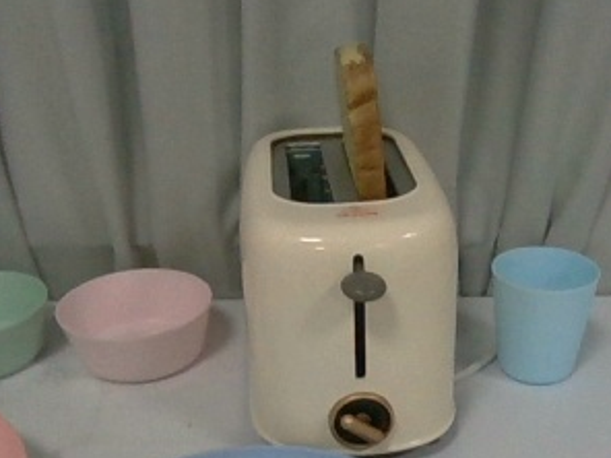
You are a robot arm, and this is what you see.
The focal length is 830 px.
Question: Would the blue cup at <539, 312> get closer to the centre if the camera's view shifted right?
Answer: Yes

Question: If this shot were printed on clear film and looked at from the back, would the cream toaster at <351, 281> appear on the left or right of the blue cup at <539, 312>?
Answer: Right

